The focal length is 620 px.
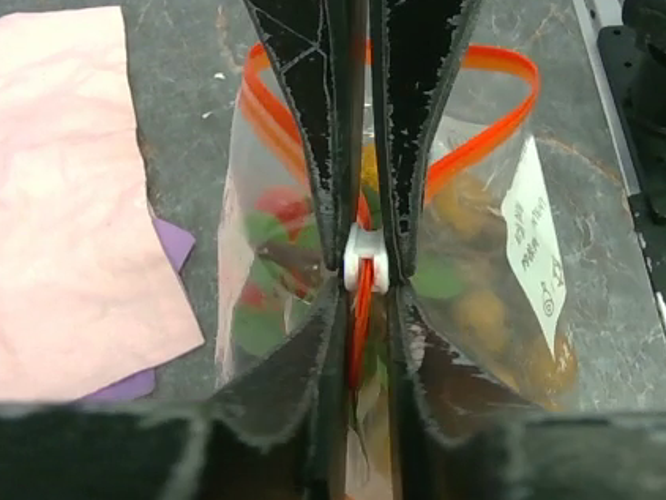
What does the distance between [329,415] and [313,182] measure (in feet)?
0.17

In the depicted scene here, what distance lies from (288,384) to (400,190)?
1.76 inches

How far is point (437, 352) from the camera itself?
0.317ft

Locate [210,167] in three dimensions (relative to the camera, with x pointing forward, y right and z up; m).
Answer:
(0.488, -0.095, 0.065)

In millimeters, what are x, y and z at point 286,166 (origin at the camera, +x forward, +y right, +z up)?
(157, -12, 21)

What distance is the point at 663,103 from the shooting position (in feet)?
1.34

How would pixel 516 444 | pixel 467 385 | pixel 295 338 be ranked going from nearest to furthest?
1. pixel 516 444
2. pixel 467 385
3. pixel 295 338

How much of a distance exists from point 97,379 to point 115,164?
0.17m

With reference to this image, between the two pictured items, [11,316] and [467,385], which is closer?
[467,385]

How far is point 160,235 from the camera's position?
1.459 feet

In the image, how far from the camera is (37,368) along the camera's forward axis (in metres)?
0.41

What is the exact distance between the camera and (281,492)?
5.0 centimetres

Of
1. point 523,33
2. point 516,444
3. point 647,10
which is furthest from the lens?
point 523,33

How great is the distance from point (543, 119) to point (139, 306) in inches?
12.93

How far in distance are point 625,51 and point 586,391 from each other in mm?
293

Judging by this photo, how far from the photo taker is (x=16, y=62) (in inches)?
22.21

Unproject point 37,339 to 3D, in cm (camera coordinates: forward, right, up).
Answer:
(41.9, -19.2, -5.8)

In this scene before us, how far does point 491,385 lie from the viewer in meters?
0.08

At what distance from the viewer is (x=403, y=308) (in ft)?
0.39

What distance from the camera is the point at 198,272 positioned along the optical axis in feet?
1.44

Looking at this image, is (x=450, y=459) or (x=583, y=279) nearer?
(x=450, y=459)

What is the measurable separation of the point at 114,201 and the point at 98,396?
0.15 meters
